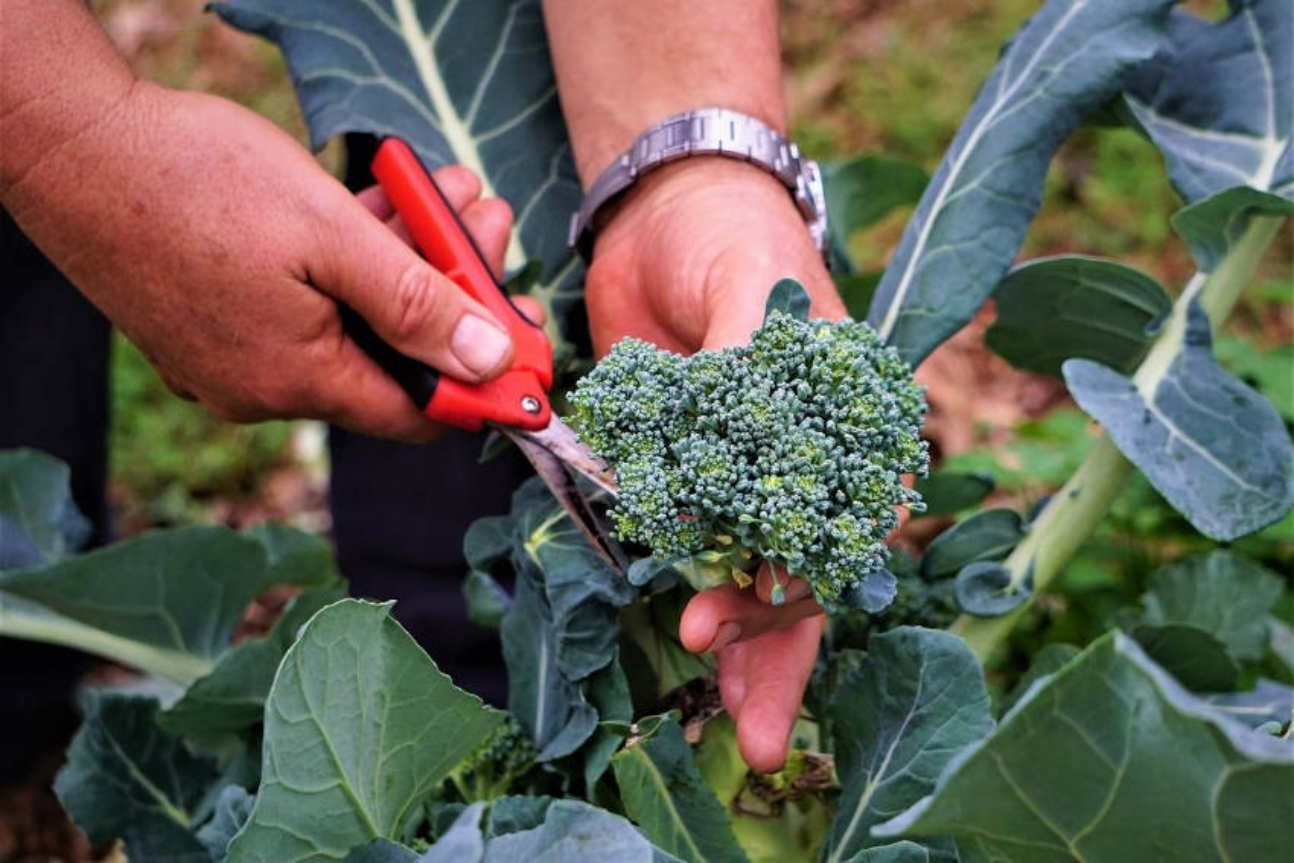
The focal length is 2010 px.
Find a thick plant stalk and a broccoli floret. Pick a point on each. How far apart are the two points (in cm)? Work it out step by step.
Thick plant stalk: pixel (1107, 457), depth ≈ 67.9 cm
Broccoli floret: pixel (761, 448), depth ≈ 53.8 cm
Gap in the image plane ≈ 12.5 cm
Depth gap = 67.9 − 53.8 = 14.1 cm
Total distance = √(gap in the image plane² + depth gap²) = √(12.5² + 14.1²) = 18.8 cm
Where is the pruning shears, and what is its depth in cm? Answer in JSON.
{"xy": [506, 390], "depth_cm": 63.8}
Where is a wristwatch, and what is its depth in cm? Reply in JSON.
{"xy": [707, 142], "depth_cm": 66.7}
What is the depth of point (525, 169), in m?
0.744
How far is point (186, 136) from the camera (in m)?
0.635
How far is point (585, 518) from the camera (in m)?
0.614
